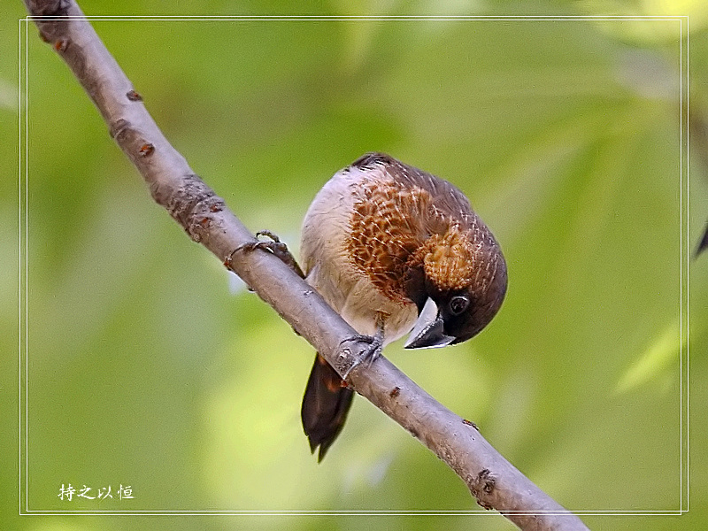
(1) The spot at pixel <491, 152> — depth? Tell me briefly.
Solution: About 24.6 cm from the camera.
(2) Less than 60 cm between the lens and the bird near <393, 270>? Yes or no?
Solution: Yes
(3) Estimate the distance between the camera and the spot at pixel <685, 218>. Tell me briefly.
Solution: Maybe 24.6 cm.
(4) The spot at pixel <685, 218> to the bird near <393, 270>, how far? Tell me briefly.
Solution: Roughly 6.6 cm.
